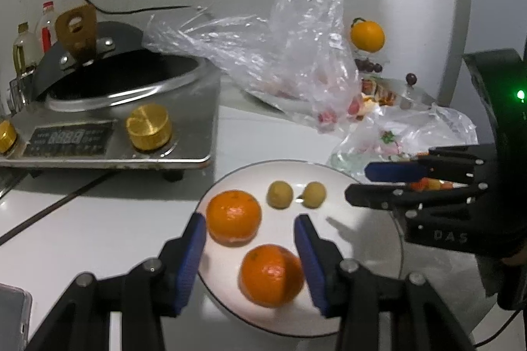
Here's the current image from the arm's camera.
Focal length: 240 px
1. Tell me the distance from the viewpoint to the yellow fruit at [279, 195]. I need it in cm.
21.8 cm
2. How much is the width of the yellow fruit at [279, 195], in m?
0.025 m
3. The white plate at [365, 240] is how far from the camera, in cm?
19.2 cm
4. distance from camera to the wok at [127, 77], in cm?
27.4 cm
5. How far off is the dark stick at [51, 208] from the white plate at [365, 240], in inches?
13.4 in
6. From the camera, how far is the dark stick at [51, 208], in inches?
8.0 in
